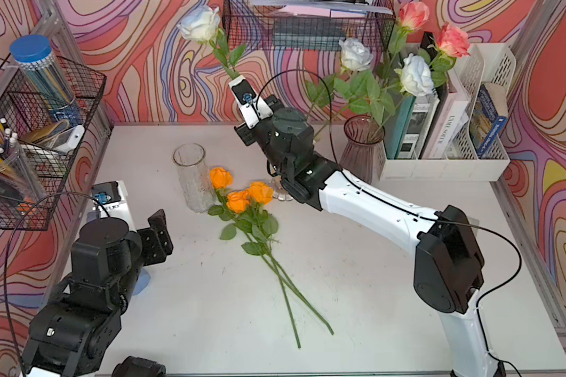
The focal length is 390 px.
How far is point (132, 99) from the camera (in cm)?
119.6
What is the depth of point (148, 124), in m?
1.245
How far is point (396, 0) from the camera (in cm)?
97.2
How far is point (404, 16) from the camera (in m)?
0.848
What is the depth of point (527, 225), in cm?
104.5
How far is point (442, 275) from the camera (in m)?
0.510
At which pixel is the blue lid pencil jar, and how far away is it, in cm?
(34, 53), 70.3 cm
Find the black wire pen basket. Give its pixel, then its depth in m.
(19, 154), 0.669 m
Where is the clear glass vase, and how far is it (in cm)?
(193, 174), 90.6 cm
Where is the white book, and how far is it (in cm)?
(454, 109), 91.6 cm
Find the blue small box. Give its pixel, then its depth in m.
(486, 125), 1.030 m
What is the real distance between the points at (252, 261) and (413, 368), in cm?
40.7
